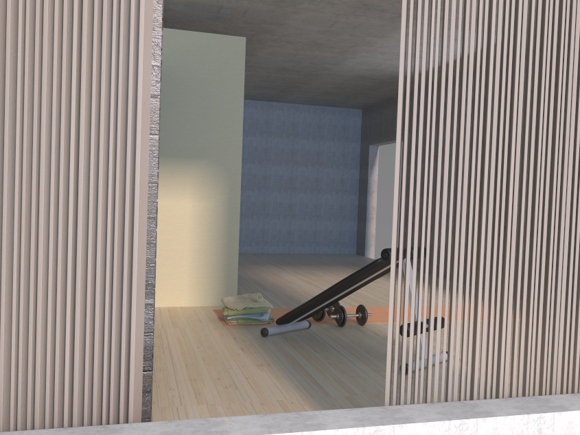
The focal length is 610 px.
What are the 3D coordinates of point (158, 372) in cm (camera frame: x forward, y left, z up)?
(355, 76, -90)

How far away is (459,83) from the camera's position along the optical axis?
8.10 m

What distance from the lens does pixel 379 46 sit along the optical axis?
680cm

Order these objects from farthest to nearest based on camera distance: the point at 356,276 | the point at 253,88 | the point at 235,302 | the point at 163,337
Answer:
the point at 253,88 > the point at 235,302 > the point at 163,337 > the point at 356,276

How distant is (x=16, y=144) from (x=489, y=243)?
1.76 metres

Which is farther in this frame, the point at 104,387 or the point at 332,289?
the point at 332,289

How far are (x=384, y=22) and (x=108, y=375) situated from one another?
4.73 m

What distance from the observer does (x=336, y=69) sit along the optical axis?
8.10 meters

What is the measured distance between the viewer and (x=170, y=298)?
18.4 ft

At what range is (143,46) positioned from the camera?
81.0 inches

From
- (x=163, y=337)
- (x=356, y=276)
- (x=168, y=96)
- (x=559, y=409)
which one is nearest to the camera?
(x=559, y=409)

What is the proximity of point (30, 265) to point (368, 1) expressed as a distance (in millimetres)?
4117

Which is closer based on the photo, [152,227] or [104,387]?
[104,387]

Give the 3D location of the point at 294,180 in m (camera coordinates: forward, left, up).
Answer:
(11.30, -0.08, 0.68)

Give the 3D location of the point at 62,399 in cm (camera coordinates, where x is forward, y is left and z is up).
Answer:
(206, 76, -61)

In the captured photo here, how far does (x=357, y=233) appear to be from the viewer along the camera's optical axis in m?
11.6

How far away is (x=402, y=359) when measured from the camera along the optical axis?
2.35 m

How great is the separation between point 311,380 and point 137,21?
2221mm

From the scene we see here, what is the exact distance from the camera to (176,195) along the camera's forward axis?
18.3 ft

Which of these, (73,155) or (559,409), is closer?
(73,155)

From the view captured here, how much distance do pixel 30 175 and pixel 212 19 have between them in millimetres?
4430

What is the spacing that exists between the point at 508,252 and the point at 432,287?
0.36m

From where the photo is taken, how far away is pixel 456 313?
18.7 feet
